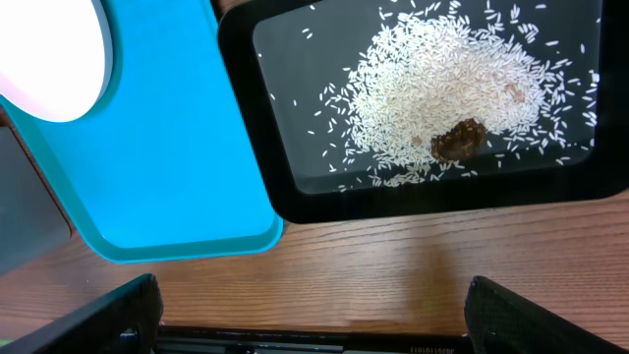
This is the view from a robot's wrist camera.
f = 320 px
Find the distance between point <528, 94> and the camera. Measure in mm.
235 millimetres
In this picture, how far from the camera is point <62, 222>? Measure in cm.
44.5 centimetres
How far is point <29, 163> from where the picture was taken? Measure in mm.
417 millimetres
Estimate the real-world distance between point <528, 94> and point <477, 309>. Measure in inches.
8.2 inches
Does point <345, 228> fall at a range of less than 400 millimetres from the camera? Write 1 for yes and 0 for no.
1
